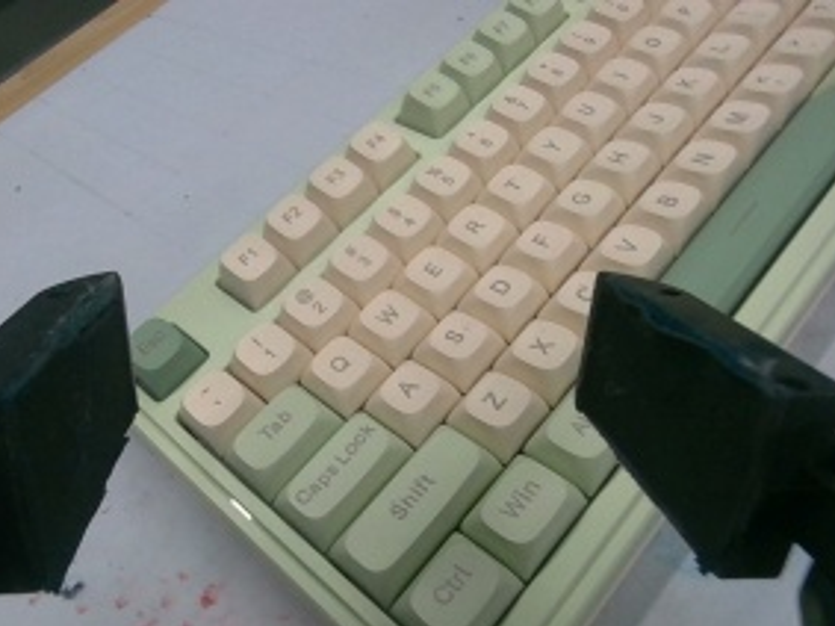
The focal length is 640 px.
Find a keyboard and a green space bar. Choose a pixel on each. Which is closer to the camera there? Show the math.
Keyboard: at (677, 140), depth: about 18.4 cm
Green space bar: at (745, 234), depth: about 15.8 cm
Compare the depths: 15.8 < 18.4
Closer to the camera: green space bar
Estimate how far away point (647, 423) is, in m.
0.092
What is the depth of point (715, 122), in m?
0.181
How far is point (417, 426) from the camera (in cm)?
15.3
